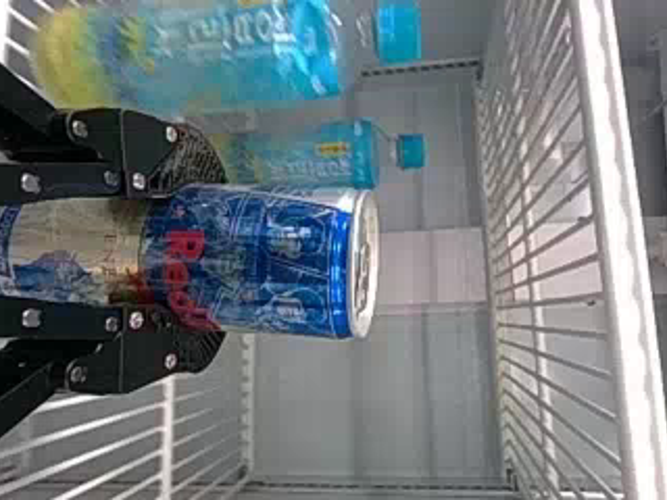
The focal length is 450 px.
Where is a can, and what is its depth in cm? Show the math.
Position in the image: (253, 257)
Edge pixels: (182, 320), (187, 189)
Size in pixels = √((187 - 182)² + (320 - 189)²) = 131 px
True size ≈ 4.3 cm
Distance = focal length · true size / size in pixels = 450 · 4.3 / 131 = 14.8 cm
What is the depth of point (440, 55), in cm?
50.5
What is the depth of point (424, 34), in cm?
46.9
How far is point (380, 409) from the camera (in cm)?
50.3
